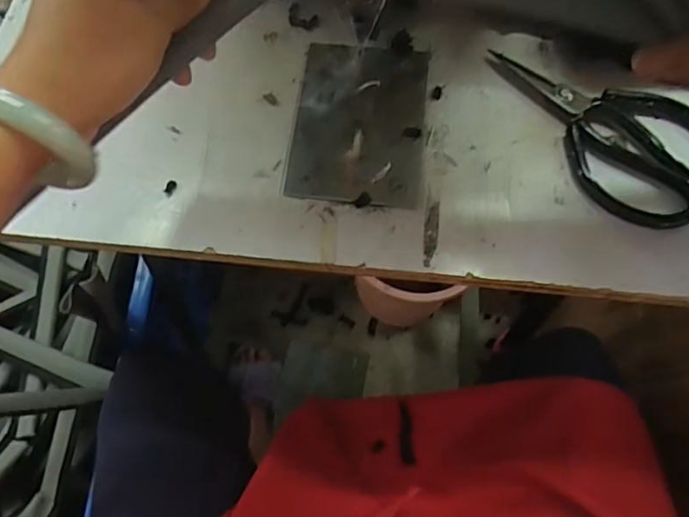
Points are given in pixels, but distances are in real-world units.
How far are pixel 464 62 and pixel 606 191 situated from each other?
5.64 inches

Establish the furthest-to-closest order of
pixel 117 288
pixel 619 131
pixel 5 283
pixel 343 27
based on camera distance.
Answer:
pixel 5 283 > pixel 117 288 > pixel 343 27 > pixel 619 131

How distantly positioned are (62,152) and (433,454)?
0.412 metres

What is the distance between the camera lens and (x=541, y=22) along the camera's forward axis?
0.442m

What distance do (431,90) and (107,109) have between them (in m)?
0.251

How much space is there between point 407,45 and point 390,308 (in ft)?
2.147

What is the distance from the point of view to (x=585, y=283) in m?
0.360

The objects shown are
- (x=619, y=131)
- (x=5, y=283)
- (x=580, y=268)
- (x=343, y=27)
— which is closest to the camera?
(x=580, y=268)

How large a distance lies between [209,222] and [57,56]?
0.156 metres

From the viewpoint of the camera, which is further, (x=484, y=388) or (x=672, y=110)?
(x=484, y=388)

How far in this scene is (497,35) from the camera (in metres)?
0.443

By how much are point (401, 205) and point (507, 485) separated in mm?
257

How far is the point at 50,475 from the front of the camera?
56.5 cm

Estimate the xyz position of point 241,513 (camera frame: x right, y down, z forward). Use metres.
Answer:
(-0.079, 0.196, 0.424)

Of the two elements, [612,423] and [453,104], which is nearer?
[453,104]

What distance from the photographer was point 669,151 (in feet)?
1.316

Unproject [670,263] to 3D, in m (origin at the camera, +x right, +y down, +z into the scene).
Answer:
(0.206, 0.003, 0.364)

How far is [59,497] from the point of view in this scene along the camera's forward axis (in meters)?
0.557

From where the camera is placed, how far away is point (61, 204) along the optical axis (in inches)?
14.66

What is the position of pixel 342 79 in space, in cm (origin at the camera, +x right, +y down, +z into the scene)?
(-0.2, -13.5, 42.2)

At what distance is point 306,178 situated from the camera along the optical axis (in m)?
0.386

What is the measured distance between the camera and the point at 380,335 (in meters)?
1.032
